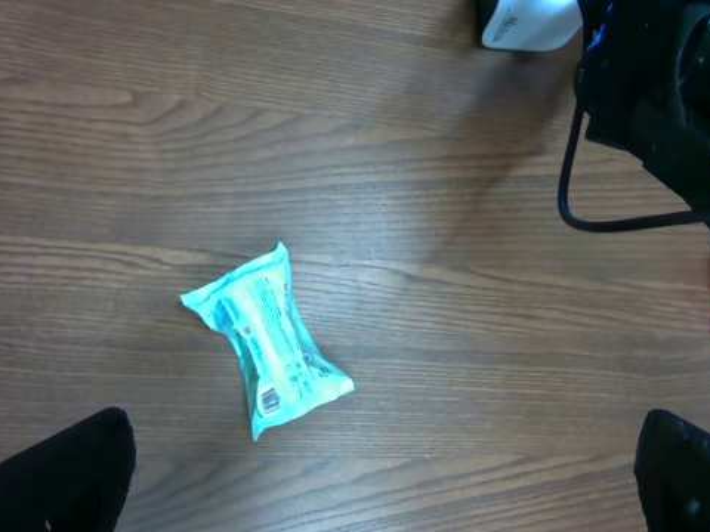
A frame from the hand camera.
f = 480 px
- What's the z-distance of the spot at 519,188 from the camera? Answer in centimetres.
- Roughly 43.9 centimetres from the viewpoint.
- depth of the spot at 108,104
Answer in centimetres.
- Maybe 38.4 centimetres.
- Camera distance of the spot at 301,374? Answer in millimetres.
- 358 millimetres from the camera.
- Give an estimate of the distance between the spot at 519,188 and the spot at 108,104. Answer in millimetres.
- I'd say 354 millimetres.
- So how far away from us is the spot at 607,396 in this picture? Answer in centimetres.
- Somewhere near 43.4 centimetres.
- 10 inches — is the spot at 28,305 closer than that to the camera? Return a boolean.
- false
